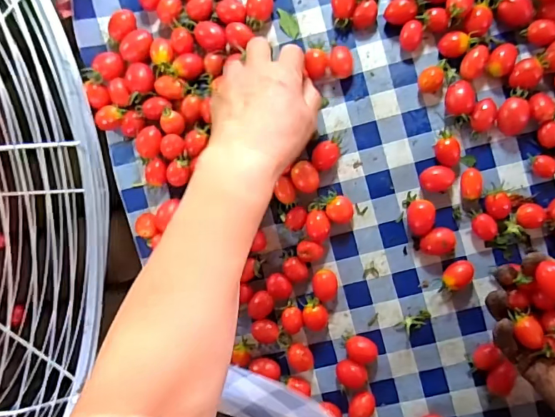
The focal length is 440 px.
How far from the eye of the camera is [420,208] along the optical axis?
1.255ft

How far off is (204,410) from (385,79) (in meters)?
0.320

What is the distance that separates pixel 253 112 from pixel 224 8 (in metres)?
0.154

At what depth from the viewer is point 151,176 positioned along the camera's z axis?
455 mm

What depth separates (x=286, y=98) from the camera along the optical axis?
350 mm

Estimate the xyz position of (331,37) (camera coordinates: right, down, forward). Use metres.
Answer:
(0.054, -0.167, 0.423)

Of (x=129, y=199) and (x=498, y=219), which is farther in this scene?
(x=129, y=199)

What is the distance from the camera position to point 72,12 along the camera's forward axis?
0.442 m

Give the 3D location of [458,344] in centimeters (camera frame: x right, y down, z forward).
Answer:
(17.2, 12.9, 39.2)

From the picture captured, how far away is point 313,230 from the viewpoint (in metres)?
0.410

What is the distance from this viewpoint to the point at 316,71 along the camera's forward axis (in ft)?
1.370

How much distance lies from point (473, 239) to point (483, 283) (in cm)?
4.2

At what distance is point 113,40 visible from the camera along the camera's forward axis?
1.512 feet

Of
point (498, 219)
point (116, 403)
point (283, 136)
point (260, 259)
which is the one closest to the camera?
point (116, 403)

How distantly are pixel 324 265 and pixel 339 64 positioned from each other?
19.3 centimetres

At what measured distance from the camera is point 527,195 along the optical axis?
37.9 centimetres

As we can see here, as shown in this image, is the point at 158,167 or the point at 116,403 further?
the point at 158,167

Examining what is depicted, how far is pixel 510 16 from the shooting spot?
1.224 ft

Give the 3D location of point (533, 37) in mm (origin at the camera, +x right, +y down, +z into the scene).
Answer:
(235, -157, 371)

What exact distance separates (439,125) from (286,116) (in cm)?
15.2

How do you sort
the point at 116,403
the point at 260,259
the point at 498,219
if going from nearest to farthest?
the point at 116,403, the point at 498,219, the point at 260,259

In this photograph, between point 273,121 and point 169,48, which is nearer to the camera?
point 273,121

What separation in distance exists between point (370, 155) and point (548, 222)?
0.176 metres
